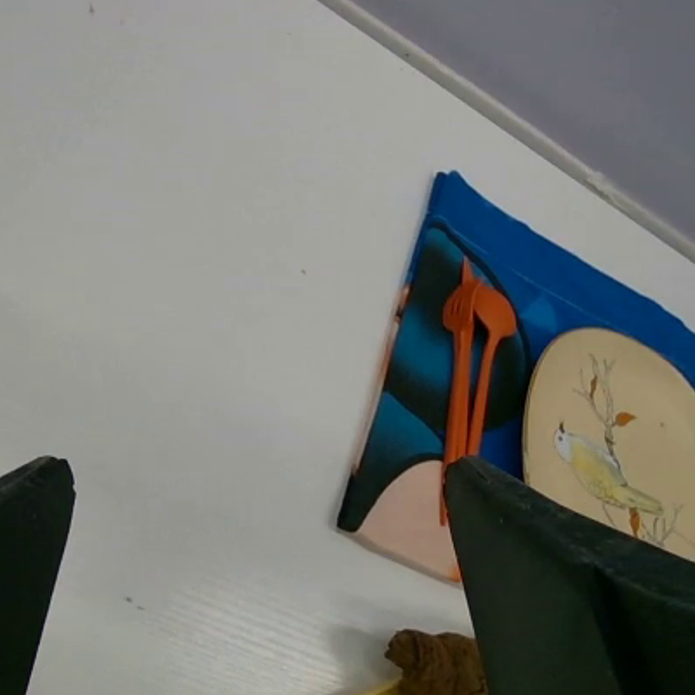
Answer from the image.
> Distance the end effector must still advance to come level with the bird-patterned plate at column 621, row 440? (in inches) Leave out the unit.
7.8
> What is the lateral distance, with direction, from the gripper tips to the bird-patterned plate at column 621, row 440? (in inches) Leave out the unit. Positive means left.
-9.8
